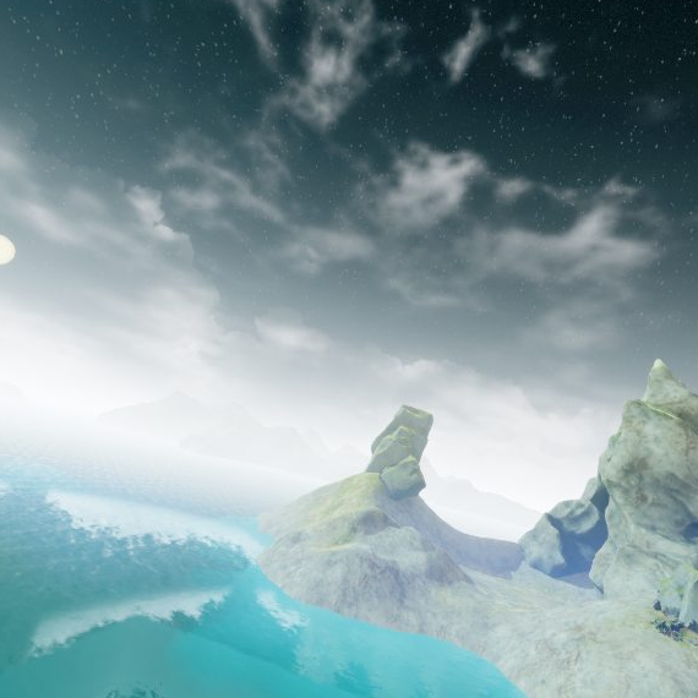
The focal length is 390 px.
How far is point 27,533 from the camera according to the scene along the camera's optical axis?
207ft

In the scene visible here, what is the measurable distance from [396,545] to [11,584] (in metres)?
44.1

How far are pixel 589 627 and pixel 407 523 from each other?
32.0m

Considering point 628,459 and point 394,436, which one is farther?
point 394,436

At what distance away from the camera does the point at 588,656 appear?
28868 millimetres

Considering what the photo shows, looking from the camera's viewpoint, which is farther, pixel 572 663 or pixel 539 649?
pixel 539 649

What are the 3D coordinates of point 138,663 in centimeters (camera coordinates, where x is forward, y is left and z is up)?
(3201, 1678, -2516)

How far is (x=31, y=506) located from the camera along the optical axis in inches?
2727

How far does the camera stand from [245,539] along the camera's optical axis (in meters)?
60.8

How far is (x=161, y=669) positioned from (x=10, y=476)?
216 feet

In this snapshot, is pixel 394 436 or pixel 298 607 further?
pixel 394 436

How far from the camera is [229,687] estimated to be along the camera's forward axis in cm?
2911

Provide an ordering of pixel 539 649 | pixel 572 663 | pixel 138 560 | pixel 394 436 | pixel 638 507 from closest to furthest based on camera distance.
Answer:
pixel 572 663 → pixel 539 649 → pixel 638 507 → pixel 138 560 → pixel 394 436

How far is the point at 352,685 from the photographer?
29137mm

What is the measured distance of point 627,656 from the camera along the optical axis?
2772 centimetres

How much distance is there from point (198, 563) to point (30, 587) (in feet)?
61.7

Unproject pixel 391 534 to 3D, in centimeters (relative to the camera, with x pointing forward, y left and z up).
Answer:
(4751, -508, -2229)

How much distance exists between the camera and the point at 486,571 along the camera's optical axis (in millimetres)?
57830

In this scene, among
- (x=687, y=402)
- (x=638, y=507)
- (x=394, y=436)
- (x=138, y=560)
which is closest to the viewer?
(x=638, y=507)

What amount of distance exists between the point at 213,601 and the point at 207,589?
15.0 ft

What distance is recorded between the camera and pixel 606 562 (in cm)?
4295

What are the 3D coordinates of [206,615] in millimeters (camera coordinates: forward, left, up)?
(38318, 13680, -25634)

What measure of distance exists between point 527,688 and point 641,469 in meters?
26.2
